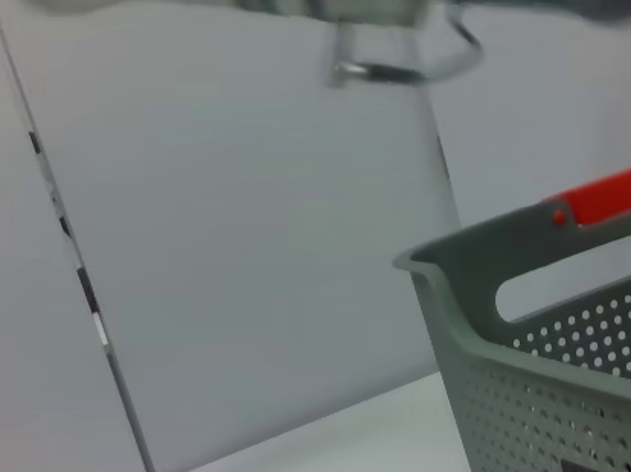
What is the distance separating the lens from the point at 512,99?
81.1 centimetres

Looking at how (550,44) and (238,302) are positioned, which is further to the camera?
(238,302)

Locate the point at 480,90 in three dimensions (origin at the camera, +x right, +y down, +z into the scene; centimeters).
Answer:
(14.9, -13.1, 84.6)

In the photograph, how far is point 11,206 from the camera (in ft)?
2.668

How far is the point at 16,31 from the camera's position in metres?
0.803

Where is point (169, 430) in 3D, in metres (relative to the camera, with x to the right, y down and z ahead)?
(-0.139, 0.186, 0.875)

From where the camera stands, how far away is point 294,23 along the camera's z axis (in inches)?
34.58

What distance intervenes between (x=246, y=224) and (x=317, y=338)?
0.449 feet

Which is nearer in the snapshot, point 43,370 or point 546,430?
point 546,430

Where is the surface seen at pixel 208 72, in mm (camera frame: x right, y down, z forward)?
(-99, -151, 857)

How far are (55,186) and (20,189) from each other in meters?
0.030

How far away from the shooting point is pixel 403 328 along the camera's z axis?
3.096ft

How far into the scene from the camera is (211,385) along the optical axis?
2.901ft

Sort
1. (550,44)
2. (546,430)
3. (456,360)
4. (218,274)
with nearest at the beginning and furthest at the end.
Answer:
1. (546,430)
2. (456,360)
3. (550,44)
4. (218,274)

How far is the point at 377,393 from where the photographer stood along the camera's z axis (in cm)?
94.1

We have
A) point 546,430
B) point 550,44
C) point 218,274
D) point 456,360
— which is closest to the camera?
point 546,430

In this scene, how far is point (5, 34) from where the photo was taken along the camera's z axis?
800mm

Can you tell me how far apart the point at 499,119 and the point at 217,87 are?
0.848ft

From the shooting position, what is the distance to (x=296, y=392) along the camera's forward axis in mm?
912

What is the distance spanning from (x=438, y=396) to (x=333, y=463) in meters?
0.140

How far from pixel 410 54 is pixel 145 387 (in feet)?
1.354

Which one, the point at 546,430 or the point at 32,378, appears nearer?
the point at 546,430

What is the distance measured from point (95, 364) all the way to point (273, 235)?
20.7cm
